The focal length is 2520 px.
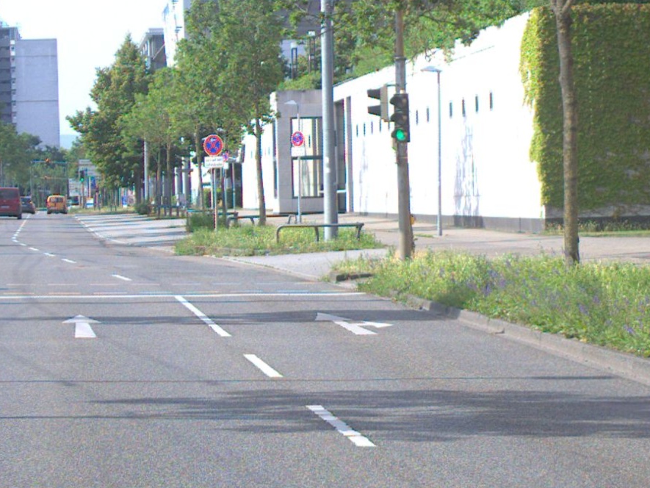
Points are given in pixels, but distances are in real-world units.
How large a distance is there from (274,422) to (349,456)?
210 centimetres

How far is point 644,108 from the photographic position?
65.1 meters

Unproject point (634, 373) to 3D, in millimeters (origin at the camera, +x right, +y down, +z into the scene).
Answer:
(2480, 1032, 20278)

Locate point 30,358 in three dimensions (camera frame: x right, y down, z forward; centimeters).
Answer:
(-257, 99, 2193)

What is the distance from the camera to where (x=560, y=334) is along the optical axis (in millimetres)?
25426

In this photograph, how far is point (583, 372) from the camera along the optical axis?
20.3 meters

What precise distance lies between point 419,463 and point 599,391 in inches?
211

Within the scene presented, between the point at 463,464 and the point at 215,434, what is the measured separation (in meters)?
2.28

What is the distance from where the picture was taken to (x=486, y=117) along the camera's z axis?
7722 cm

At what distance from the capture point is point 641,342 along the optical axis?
2221 centimetres

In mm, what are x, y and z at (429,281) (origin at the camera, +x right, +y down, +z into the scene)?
(1462, 517, 35379)

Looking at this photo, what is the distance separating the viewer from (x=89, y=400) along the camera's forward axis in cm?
1770

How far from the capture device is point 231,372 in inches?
804

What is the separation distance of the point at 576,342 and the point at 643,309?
2.56 ft

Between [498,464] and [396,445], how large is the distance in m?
1.26

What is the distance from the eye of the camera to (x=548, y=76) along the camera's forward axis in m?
66.9

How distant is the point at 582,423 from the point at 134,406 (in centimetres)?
320

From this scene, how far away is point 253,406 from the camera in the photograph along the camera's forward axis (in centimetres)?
1731
